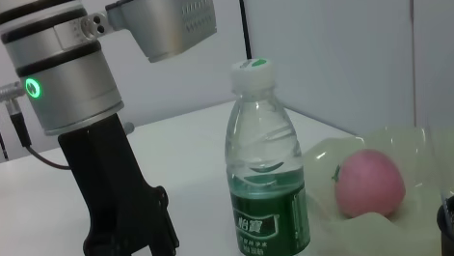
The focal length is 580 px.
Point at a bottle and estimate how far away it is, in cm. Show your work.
Pixel: (261, 146)
Endpoints: (228, 176), (302, 169)
Size in the image = √((302 − 228)² + (176 − 169)²) = 74 px
Real size ≈ 5.8 cm
Depth = focal length × real size / size in the image = 580 × 5.8 / 74 = 45.5 cm
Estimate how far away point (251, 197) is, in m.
0.44
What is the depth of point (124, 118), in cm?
94.0
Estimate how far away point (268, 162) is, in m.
0.44
